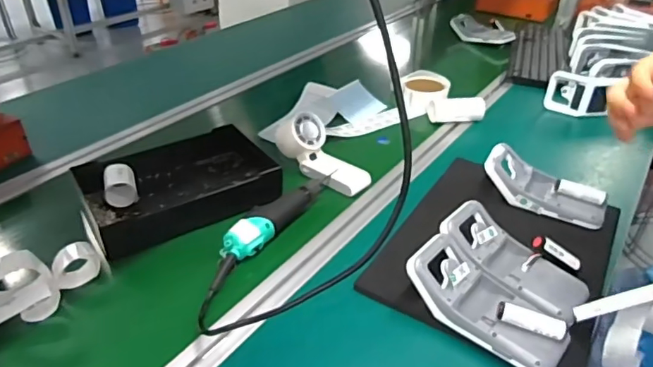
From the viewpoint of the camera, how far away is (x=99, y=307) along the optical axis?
1.900 feet

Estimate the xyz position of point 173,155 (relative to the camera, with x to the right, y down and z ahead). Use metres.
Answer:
(-0.239, -0.043, 0.787)

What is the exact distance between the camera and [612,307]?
499mm

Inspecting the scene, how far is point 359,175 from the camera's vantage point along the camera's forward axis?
0.755 m

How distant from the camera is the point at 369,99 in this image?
100.2 cm

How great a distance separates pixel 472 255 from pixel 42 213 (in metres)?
0.767

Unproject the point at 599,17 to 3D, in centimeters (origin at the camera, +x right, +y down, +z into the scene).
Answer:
(72.0, -43.6, 133.0)

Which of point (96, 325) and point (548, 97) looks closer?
point (96, 325)

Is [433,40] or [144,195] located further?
[433,40]

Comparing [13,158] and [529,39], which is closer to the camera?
[13,158]

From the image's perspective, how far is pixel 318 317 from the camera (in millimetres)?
563

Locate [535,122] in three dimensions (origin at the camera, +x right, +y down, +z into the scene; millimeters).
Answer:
(413, -121, 998)

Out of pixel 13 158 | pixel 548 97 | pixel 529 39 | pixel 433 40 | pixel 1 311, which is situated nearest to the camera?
pixel 1 311

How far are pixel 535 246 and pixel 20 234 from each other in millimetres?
832

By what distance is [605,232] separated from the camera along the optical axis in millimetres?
693

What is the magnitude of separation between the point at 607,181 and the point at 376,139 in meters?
0.380

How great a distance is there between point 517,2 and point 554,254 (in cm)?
119.8

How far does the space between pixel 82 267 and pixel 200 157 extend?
0.273 m

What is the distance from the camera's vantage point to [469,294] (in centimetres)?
55.8

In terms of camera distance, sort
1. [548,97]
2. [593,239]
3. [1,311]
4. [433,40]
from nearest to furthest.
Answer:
[1,311], [593,239], [548,97], [433,40]

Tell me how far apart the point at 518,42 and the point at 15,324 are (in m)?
1.208

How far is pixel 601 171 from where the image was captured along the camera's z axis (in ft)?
2.797

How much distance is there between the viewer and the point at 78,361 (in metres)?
0.515
